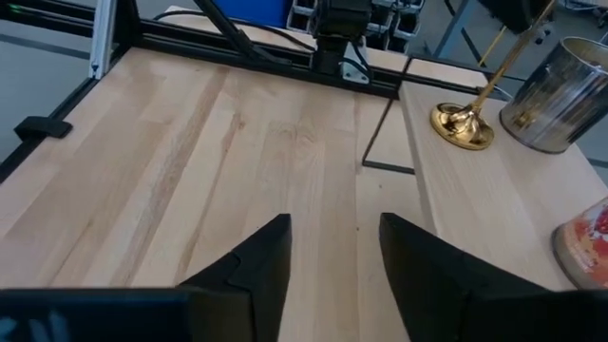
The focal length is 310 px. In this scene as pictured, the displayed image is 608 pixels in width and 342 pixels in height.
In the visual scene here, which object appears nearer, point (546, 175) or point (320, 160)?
point (546, 175)

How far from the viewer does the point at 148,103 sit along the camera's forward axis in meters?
0.477

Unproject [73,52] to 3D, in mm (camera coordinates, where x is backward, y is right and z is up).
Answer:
(-528, -404, 209)

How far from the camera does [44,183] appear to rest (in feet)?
1.185

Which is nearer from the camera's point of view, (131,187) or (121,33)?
(131,187)

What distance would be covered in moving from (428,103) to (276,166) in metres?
0.215

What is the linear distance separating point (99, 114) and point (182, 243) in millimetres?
252

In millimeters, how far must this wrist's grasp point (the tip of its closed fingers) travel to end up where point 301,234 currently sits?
277

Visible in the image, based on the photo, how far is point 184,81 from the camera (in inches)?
20.69

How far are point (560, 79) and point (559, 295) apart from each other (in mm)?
331

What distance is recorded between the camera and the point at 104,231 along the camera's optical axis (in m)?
0.339

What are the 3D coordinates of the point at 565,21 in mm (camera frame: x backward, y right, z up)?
(-3040, 2576, 1514)

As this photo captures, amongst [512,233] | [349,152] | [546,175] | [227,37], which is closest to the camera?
[512,233]

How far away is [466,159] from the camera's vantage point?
295mm

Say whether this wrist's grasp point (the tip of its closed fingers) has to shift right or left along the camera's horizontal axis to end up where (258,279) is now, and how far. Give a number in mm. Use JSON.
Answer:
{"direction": "left", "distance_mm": 20}

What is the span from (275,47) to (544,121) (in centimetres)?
46.1

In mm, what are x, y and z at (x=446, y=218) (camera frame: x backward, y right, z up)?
(-244, 111, -35)

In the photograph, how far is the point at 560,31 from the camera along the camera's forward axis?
2.869 meters

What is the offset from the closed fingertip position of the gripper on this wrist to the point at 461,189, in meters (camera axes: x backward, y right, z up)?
(-0.158, 0.124, 0.004)

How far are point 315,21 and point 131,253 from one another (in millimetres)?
442

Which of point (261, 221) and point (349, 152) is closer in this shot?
point (261, 221)

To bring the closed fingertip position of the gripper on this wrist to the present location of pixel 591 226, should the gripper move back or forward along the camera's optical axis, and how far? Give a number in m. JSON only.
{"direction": "forward", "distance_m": 0.103}

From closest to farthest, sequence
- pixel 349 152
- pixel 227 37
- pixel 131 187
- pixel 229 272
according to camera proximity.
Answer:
1. pixel 229 272
2. pixel 131 187
3. pixel 349 152
4. pixel 227 37

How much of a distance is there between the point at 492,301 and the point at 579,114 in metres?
0.336

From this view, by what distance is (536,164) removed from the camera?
0.308 m

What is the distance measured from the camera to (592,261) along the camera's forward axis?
210 mm

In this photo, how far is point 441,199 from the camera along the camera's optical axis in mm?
256
